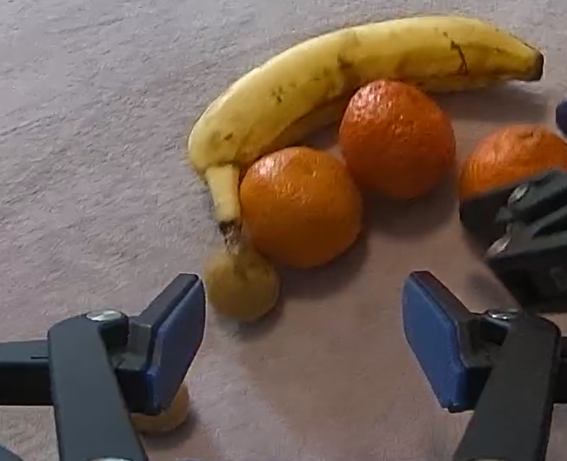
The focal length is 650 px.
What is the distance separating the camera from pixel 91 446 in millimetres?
75

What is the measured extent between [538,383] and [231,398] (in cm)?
15.5

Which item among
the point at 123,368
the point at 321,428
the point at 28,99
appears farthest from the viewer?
the point at 28,99

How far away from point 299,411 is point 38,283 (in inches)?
5.14

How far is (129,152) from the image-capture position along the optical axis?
1.004 ft

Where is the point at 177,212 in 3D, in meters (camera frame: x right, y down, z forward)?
(-0.046, -0.007, 0.279)

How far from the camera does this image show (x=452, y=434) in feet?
0.66

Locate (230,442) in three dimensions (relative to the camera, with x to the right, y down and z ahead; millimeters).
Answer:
(-19, 74, 218)

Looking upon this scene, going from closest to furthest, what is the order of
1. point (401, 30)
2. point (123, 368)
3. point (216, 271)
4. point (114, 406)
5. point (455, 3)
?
point (114, 406), point (123, 368), point (216, 271), point (401, 30), point (455, 3)

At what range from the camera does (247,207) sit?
24.0cm

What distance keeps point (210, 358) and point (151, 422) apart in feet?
0.11

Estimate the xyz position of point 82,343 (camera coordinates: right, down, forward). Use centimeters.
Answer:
(-3.4, 2.0, 10.6)

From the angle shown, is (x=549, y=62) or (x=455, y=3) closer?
(x=549, y=62)

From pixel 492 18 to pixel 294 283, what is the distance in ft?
0.54

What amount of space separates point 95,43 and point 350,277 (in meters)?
0.22

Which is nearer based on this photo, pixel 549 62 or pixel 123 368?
pixel 123 368

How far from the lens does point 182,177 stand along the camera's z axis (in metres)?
0.29

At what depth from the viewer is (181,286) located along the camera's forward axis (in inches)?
5.84

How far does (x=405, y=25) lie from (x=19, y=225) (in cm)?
20.2

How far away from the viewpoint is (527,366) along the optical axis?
9.5 centimetres

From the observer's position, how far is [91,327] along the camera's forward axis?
0.370 ft

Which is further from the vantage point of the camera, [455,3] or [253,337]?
[455,3]

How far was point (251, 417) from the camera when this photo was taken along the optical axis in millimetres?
222
